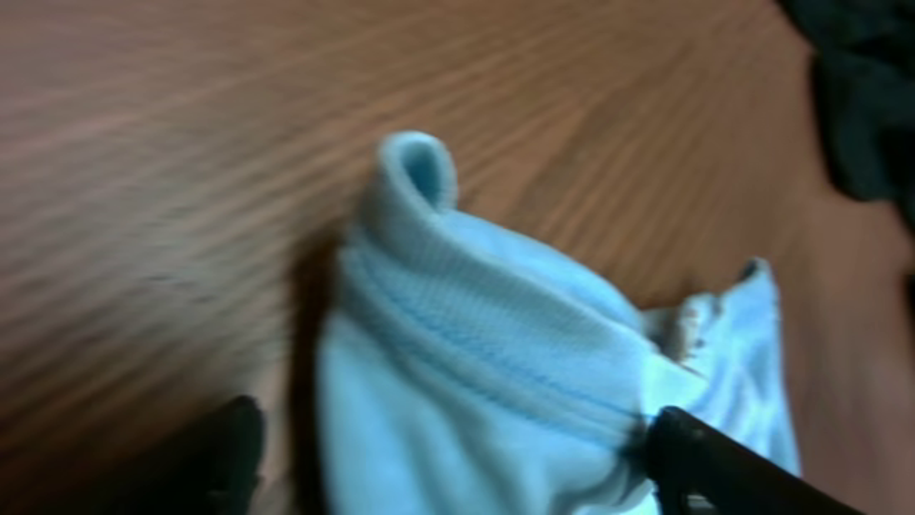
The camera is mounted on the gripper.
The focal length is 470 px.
What distance is the blue cloth @ (x=501, y=374) from the camera at? -> Roughly 9.6 centimeters.
Aligning with the blue cloth @ (x=501, y=374). Lateral correction? Vertical correction? -> Right by 1.0 centimeters, then up by 0.9 centimeters.
